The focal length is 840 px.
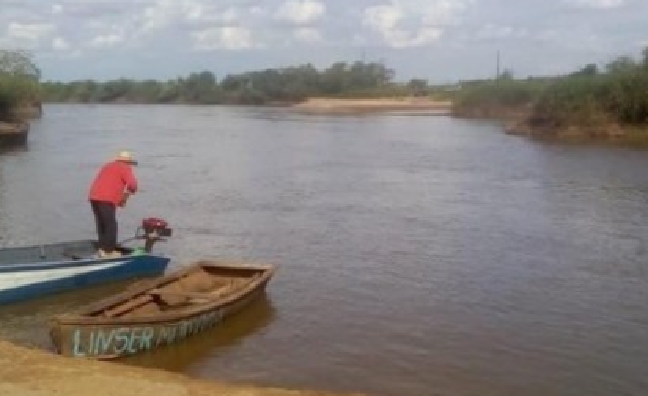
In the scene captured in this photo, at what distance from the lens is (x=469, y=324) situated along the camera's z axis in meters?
10.8

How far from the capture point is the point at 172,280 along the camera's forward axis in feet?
37.1

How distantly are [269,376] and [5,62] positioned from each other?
67279 millimetres

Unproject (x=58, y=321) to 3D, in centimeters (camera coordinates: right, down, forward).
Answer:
(-265, 124, 857)

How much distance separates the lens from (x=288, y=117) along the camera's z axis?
254 feet

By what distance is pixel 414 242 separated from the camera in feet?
53.5

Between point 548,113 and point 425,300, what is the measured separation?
3594cm

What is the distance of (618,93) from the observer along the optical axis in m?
42.6

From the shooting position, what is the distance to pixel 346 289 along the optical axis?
41.4 feet

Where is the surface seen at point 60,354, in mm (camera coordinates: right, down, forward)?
(-2658, 1579, 8654)

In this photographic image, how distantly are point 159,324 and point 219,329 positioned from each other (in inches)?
50.5

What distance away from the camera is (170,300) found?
10347 mm

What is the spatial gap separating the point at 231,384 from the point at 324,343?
2136 millimetres

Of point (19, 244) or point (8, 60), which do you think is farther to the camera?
point (8, 60)

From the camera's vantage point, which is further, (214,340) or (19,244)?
(19,244)

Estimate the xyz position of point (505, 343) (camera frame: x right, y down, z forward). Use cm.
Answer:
(218, 175, 1004)

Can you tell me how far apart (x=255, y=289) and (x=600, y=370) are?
14.9 feet

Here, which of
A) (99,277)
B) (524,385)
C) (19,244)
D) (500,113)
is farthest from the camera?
(500,113)

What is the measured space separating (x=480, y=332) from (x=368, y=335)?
55.3 inches

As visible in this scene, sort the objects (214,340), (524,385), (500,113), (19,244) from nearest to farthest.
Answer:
(524,385), (214,340), (19,244), (500,113)

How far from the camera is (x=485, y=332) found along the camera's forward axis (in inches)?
412

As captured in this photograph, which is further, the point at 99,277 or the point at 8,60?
the point at 8,60

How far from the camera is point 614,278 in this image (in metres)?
13.3
